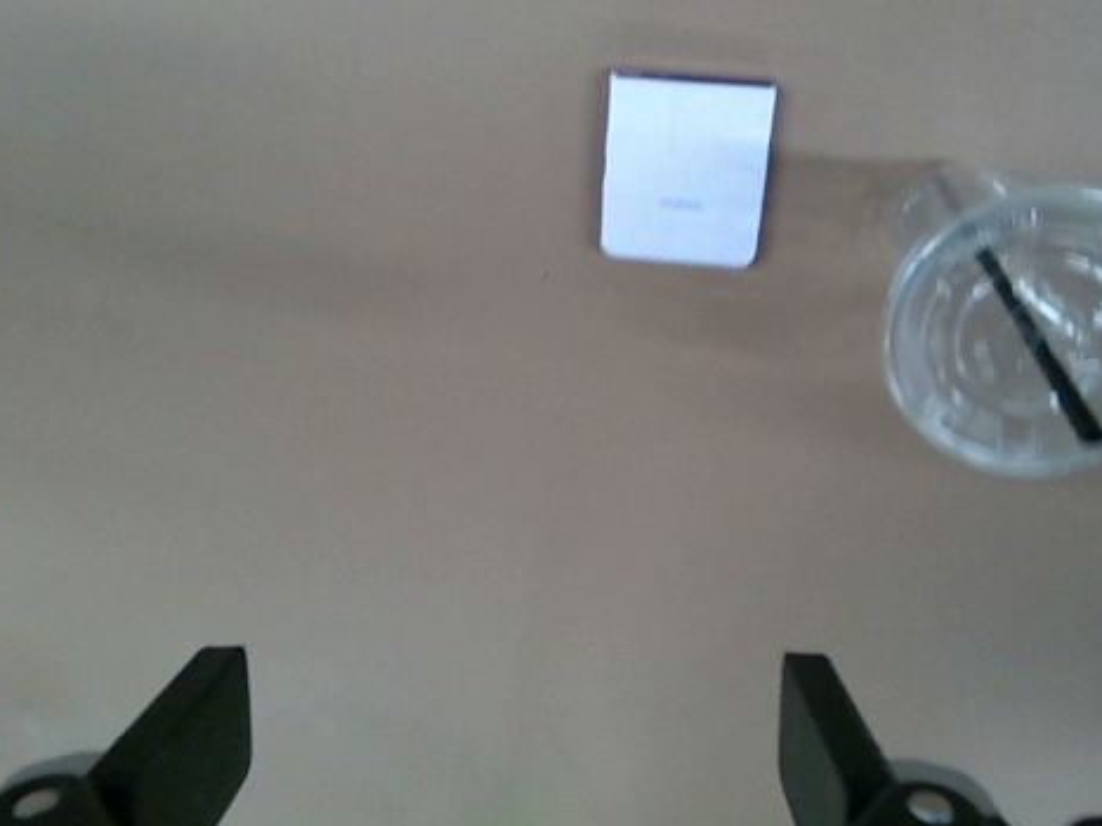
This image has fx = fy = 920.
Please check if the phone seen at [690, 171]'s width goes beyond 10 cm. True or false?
False
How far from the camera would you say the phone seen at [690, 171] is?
0.425 m
